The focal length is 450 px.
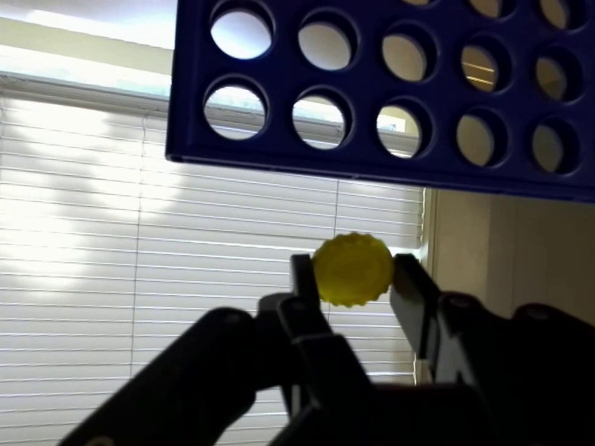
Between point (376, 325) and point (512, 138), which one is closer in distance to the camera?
point (512, 138)

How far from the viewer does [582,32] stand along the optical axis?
0.211 metres

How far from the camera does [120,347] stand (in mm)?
676

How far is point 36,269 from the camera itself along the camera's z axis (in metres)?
0.639

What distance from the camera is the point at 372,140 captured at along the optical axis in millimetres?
188

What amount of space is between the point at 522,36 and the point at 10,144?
67.3 cm

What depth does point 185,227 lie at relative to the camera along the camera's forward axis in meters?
0.720

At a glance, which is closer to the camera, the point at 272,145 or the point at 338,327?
the point at 272,145

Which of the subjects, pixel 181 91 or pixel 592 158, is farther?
pixel 592 158

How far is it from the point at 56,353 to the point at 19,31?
48.4 cm

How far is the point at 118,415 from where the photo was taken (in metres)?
0.084

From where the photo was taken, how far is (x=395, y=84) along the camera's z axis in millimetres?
190

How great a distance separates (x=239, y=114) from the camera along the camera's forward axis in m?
0.733

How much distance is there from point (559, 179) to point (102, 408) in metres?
0.200

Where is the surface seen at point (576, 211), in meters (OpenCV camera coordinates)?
(0.583, -0.024, 0.986)

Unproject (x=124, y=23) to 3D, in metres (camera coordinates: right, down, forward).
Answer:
(-0.234, -0.269, 0.604)

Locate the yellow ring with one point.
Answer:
(352, 270)

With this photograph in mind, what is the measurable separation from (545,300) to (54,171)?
0.941 m
